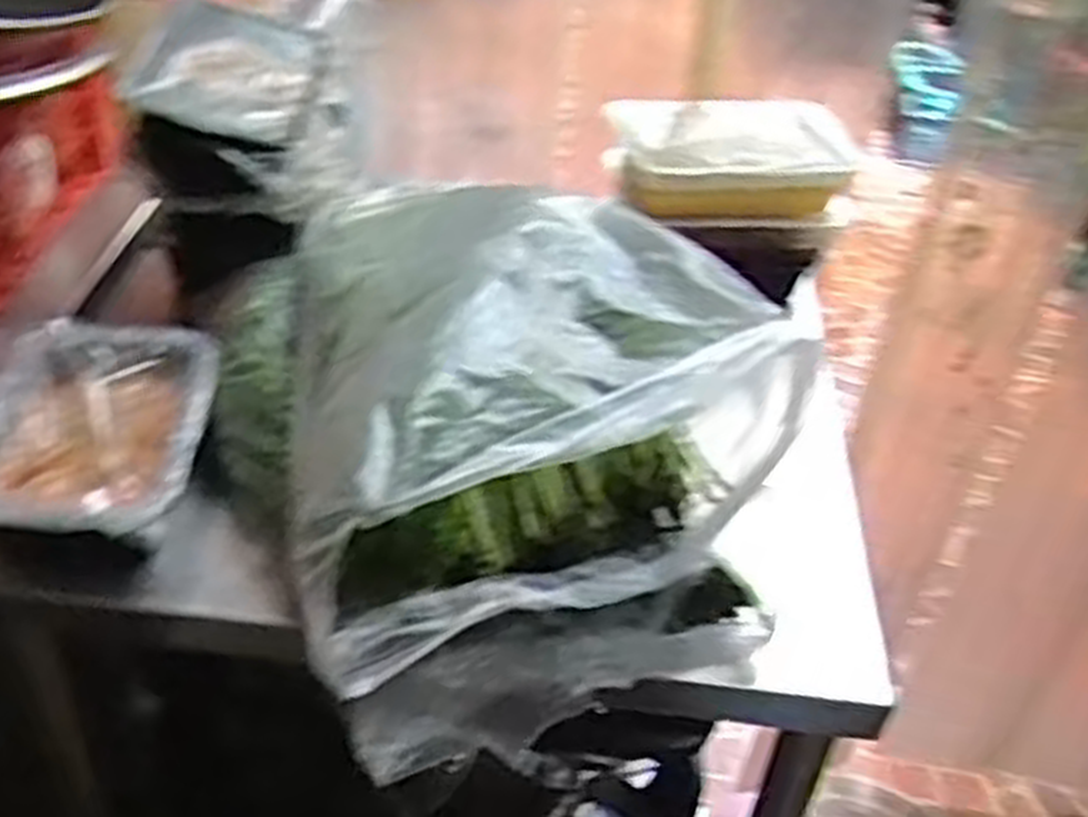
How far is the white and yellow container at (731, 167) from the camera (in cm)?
97.1
